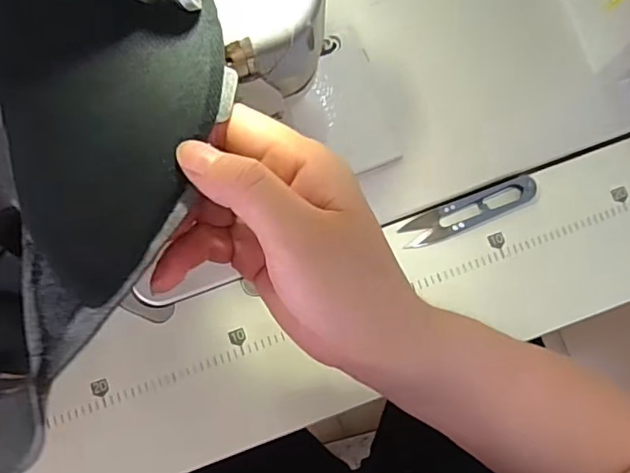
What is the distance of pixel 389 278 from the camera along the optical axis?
211mm

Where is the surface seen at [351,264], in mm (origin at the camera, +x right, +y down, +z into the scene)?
(13, 11, 199)

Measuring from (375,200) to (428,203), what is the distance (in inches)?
1.57

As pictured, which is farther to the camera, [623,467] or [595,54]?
[595,54]

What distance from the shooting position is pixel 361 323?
7.93 inches

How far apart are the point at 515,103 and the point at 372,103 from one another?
0.11 meters

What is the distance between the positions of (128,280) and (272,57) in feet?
0.37

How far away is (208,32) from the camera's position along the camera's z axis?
0.22 metres

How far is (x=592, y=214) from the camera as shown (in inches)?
15.62

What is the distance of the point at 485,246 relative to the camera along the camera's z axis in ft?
1.29

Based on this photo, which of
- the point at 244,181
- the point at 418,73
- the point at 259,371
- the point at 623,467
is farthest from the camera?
the point at 418,73

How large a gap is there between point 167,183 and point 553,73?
0.32 metres

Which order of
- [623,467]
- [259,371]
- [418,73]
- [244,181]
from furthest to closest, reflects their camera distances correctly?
1. [418,73]
2. [259,371]
3. [623,467]
4. [244,181]

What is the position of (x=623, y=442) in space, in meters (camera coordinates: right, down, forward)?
(0.169, 0.113, 0.281)

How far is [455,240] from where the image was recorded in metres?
0.40

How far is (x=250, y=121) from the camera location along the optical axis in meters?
0.22

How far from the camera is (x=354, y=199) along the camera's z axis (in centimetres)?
21.0

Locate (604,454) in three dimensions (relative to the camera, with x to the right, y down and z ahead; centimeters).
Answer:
(15.7, 11.8, 27.8)

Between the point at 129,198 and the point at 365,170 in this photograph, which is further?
the point at 365,170

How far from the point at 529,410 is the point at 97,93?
0.770 feet

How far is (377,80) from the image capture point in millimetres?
409

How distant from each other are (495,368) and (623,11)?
273 mm
